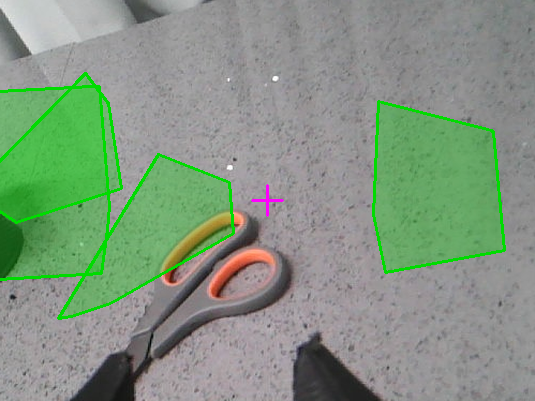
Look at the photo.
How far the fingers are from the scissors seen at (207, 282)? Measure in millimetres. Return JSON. {"value_mm": 190}
